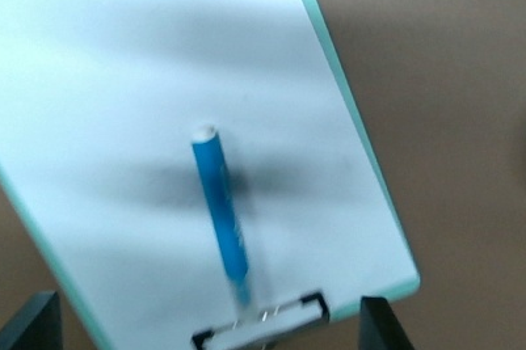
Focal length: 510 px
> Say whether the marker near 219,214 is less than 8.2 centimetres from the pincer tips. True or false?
false
